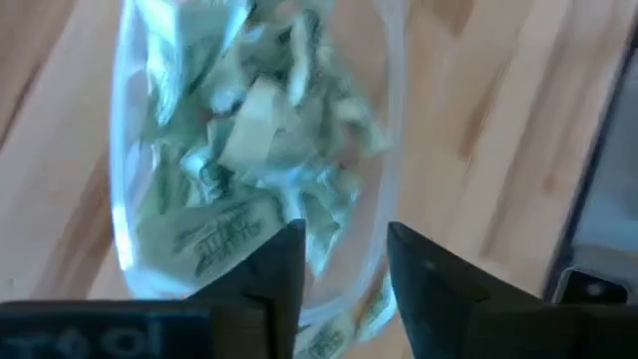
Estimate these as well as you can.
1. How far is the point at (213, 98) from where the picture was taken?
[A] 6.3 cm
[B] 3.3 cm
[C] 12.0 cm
[C]
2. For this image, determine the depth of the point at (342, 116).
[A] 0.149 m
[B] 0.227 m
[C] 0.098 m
[A]
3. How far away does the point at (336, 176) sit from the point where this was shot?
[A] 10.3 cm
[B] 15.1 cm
[B]
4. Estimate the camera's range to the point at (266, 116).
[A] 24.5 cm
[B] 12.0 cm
[B]
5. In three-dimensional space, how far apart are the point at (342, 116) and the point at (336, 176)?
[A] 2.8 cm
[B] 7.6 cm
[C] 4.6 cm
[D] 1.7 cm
[A]
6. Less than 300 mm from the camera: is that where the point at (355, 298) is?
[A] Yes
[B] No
[A]
